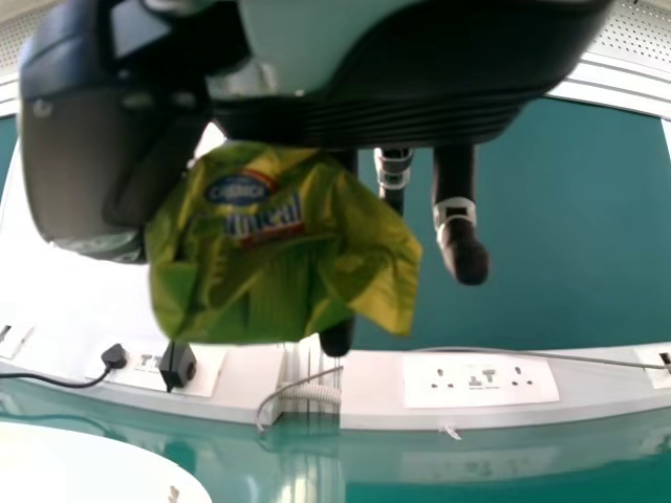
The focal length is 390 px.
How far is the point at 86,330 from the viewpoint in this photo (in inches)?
23.33

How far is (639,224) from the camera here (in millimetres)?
626

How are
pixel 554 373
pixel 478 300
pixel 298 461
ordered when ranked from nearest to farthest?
pixel 298 461, pixel 554 373, pixel 478 300

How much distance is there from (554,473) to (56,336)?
0.79 meters

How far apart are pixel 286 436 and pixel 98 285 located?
447mm

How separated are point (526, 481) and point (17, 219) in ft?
3.29

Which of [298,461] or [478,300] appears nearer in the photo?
[298,461]

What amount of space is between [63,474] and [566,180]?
79.0 centimetres

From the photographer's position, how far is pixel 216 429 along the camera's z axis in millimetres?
460

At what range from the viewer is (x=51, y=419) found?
41.5 cm

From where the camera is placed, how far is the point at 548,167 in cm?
65.0

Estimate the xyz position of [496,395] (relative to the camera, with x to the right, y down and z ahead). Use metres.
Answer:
(0.186, 0.193, 0.493)

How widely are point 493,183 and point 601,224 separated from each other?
0.701ft

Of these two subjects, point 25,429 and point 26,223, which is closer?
point 25,429

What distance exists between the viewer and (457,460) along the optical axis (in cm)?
41.9

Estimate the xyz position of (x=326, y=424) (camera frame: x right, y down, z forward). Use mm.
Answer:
(-41, 225, 484)

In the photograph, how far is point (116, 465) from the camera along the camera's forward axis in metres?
0.25

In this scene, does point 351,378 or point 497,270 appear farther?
point 497,270

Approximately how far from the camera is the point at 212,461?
0.40 meters

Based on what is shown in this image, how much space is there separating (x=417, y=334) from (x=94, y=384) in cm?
49.7

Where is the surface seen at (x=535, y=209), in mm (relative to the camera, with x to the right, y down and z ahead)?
(305, -74, 639)

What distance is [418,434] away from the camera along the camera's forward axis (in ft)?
1.53

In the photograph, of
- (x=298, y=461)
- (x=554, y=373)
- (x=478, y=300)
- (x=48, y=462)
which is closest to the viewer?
(x=48, y=462)
